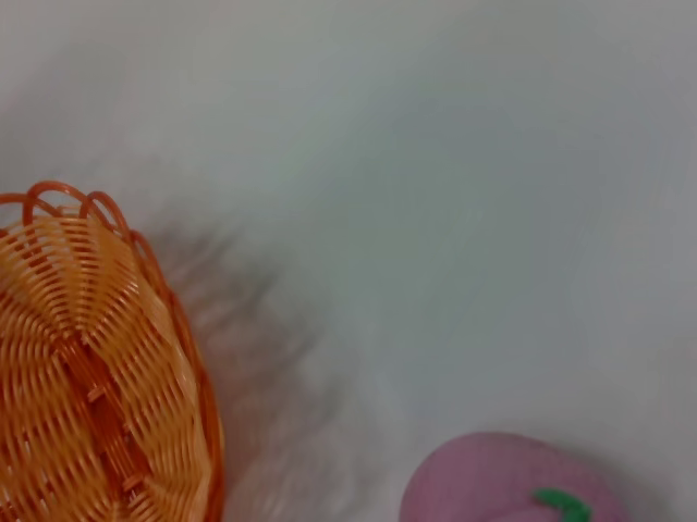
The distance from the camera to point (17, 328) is 28 centimetres.
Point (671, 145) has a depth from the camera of 24 centimetres.
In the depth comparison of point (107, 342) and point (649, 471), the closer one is point (649, 471).
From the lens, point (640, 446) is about 21 centimetres away.
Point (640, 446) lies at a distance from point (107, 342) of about 20 centimetres.
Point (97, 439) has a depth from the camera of 26 centimetres.
